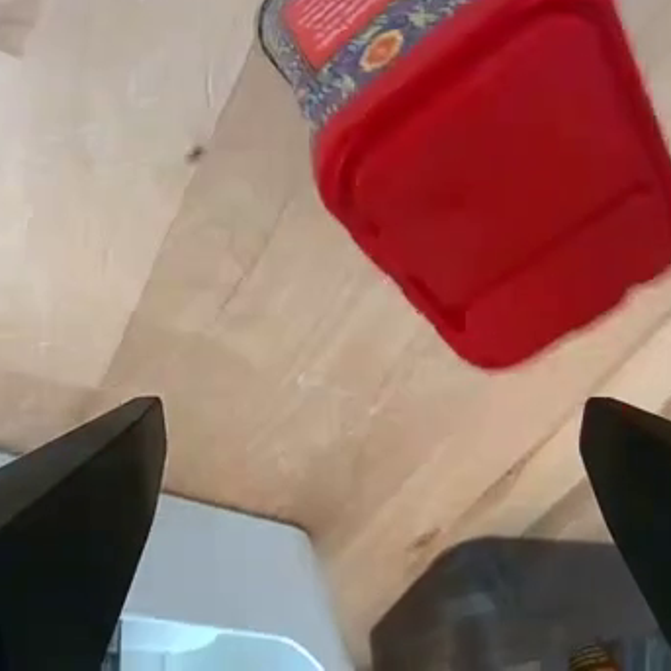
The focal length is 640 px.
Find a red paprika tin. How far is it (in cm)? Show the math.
Position in the image: (501, 190)
Edge pixels: (324, 198), (638, 76)
Size in pixels = sqrt((638 - 324)^2 + (198 - 76)^2) = 337 px
Real size ≈ 4.6 cm
Distance from the camera = focal length * real size / size in pixels = 640 * 4.6 / 337 = 8.7 cm
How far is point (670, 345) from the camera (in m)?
0.26
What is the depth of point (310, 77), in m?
0.10
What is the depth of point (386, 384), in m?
0.24
